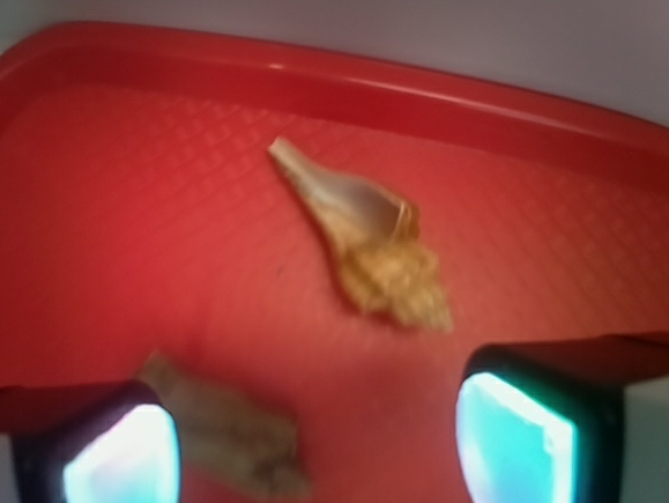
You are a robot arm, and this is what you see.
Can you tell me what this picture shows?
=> A spiral seashell and a blurry brownish piece lie on a red surface with a raised rim, with two gripper fingers with glowing bluish tips at the bottom of the view.
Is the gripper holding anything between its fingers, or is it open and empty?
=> The gripper is open and empty.
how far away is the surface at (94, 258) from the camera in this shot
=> 5.1 inches
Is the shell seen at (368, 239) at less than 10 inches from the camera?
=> yes
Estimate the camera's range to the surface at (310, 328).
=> 5.1 inches
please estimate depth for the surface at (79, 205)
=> 5.3 inches
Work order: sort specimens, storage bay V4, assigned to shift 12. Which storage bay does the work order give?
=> The work order gives storage bay V4.
